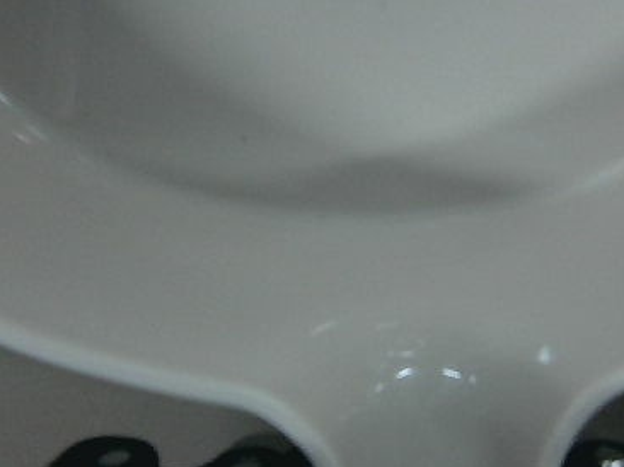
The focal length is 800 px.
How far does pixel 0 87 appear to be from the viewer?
163 mm

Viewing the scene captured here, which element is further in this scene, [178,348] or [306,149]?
[306,149]

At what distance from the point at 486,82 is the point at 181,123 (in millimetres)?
64

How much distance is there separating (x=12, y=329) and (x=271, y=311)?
4.4 cm

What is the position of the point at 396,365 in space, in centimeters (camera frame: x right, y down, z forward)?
(1.4, 2.2, 13.6)

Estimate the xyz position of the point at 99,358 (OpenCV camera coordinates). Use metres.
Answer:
(-0.035, 0.021, 0.137)

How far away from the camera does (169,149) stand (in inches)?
6.49

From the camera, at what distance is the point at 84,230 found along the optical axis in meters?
0.155

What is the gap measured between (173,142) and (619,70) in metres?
0.094

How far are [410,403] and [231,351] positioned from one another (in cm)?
3.2

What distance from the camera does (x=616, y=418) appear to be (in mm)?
178

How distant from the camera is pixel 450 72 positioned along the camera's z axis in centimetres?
16.3

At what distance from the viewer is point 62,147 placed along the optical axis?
0.164 meters

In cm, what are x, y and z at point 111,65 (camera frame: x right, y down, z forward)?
(-4.0, -3.4, 16.2)

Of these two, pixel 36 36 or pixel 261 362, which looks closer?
pixel 261 362

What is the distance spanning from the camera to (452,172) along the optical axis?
0.166 metres

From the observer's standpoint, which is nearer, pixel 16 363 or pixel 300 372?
pixel 300 372

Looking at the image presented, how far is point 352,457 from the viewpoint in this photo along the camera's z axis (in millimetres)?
122

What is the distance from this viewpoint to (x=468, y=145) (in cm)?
16.6

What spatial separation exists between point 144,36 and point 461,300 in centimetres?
8.1

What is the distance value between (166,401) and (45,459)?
0.102ft
